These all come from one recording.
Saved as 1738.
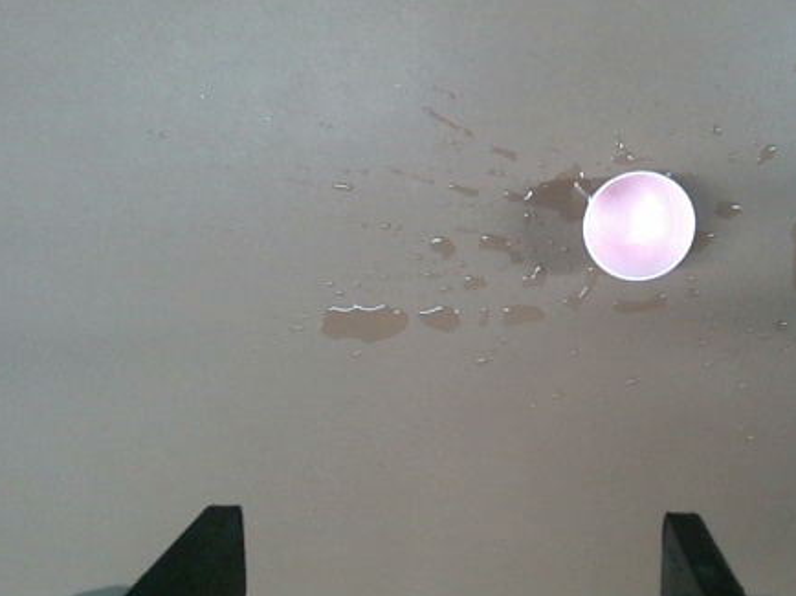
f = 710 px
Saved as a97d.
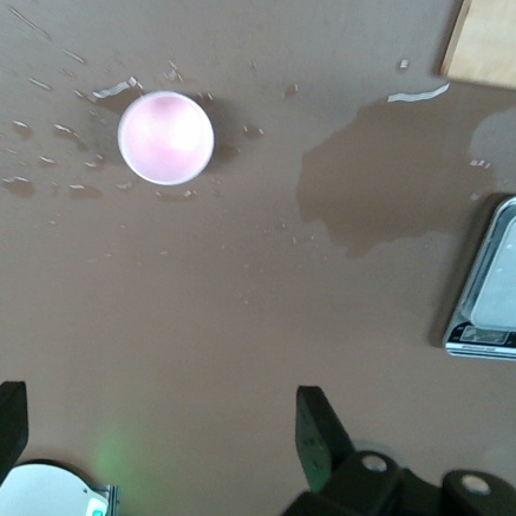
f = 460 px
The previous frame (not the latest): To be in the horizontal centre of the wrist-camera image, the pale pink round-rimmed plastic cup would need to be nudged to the left.
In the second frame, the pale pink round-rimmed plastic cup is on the left.
